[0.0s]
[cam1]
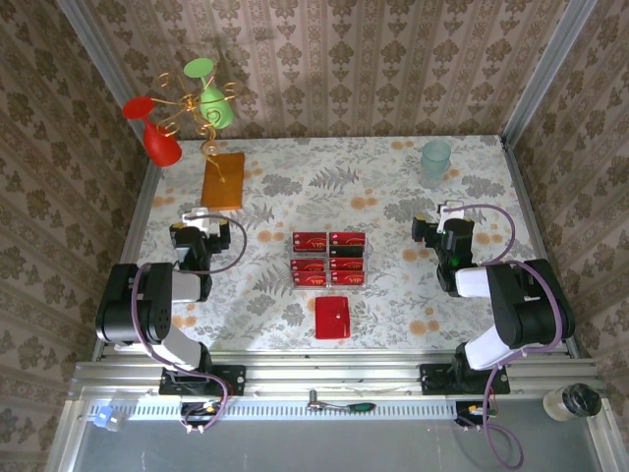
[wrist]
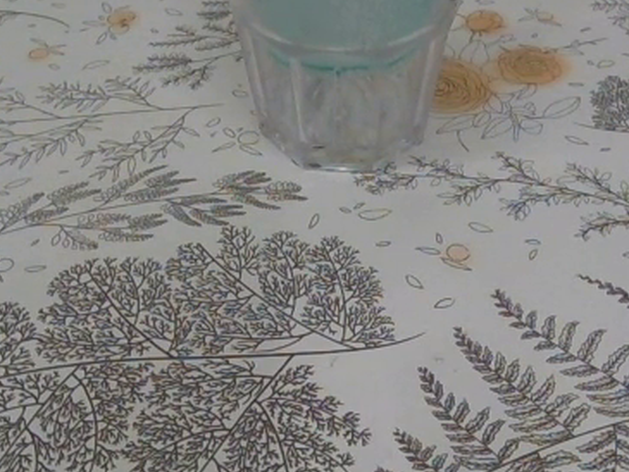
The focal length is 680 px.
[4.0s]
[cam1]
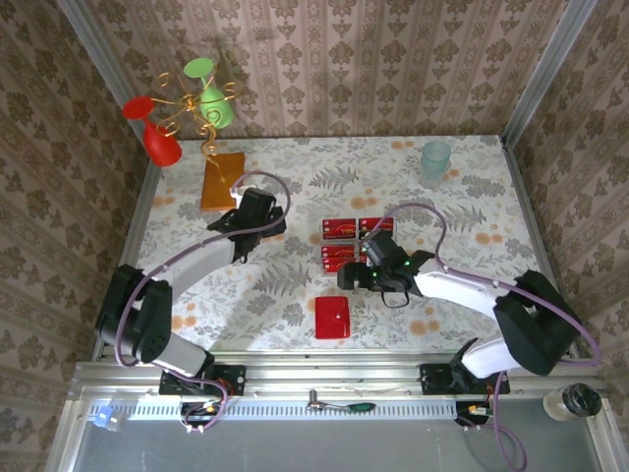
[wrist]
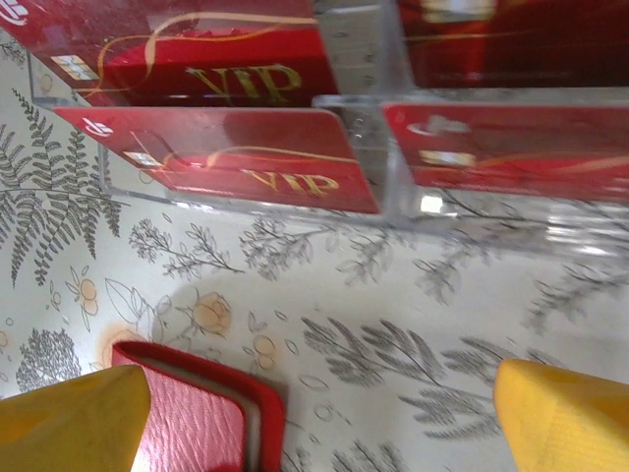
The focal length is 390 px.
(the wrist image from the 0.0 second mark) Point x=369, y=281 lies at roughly 21.3 cm from the camera.
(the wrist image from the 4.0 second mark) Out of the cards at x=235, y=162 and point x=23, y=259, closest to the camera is the cards at x=235, y=162.
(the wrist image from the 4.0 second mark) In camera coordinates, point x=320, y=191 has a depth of 11.5 cm.
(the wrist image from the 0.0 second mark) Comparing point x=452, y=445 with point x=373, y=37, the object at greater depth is point x=373, y=37.
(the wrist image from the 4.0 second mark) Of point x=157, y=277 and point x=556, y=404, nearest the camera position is point x=556, y=404.
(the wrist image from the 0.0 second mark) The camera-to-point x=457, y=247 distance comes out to 22.2 cm.
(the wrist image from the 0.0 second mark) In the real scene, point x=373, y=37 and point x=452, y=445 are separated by 12.3 cm, point to point.
